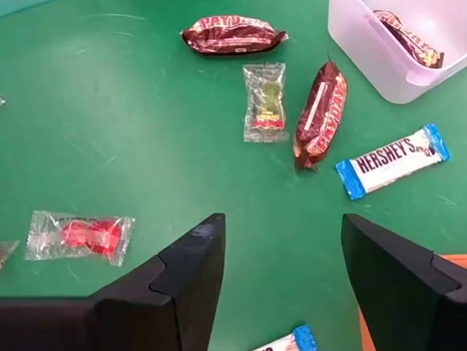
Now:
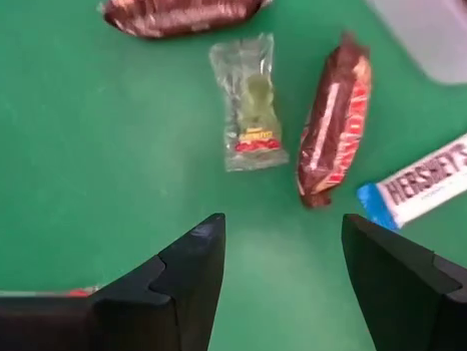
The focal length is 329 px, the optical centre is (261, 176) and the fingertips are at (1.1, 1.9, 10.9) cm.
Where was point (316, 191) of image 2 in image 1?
[307, 151]
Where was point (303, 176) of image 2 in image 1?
[298, 140]
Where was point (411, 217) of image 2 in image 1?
[374, 184]
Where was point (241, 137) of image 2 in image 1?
[257, 116]
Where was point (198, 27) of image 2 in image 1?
[239, 50]
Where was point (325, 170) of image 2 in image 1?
[314, 133]
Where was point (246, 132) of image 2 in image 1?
[261, 113]
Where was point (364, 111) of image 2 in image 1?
[341, 106]
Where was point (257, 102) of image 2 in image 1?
[270, 98]
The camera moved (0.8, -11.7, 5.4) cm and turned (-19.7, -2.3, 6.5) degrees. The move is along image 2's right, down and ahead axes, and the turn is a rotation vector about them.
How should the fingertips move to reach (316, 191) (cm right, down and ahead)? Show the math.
Match in image 1: (307, 151)
Lens distortion: small
With the camera's turn undone = (307, 151) rotated by (19.7, 2.3, -6.5) degrees = (315, 22)
Disparity in y = 22 - 191 = -169 px
Pixels from centre = 22 - 176 = -154 px
Depth = (focal length * move down - pixels from centre * move ahead) / disparity = (329 * (-11.7) - (-154) * 5.4) / (-169) = (-3849.3 - (-831.6)) / (-169) = -3017.7 / (-169) = 17.9 cm
Right of the camera = (x - centre x) * depth / focal length = (316 - 261) * 17.9 / 329 = 3.0 cm
Down from the camera = (y - centre y) * depth / focal length = (191 - 176) * 17.9 / 329 = 0.8 cm
Offset = (right, down, depth) - fingertips = (3.0, 0.8, 17.9) - (1.1, 1.9, 10.9) = (1.9, -1.1, 7.0) cm
Would closing now pinch that exact spot? no
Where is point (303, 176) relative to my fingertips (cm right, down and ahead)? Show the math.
Match in image 1: (298, 140)
Lens distortion: small
With the camera's turn undone = (298, 140) rotated by (19.7, 2.3, -6.5) degrees = (305, 10)
Disparity in y = 10 - 176 = -166 px
Pixels from centre = 10 - 176 = -166 px
Depth = (focal length * move down - pixels from centre * move ahead) / disparity = (329 * (-11.7) - (-166) * 5.4) / (-166) = (-3849.3 - (-896.4)) / (-166) = -2952.9 / (-166) = 17.8 cm
Right of the camera = (x - centre x) * depth / focal length = (303 - 261) * 17.8 / 329 = 2.3 cm
Down from the camera = (y - centre y) * depth / focal length = (176 - 176) * 17.8 / 329 = 0.0 cm
Offset = (right, down, depth) - fingertips = (2.3, 0.0, 17.8) - (1.1, 1.9, 10.9) = (1.2, -1.9, 6.9) cm
Would closing now pinch that exact spot? no
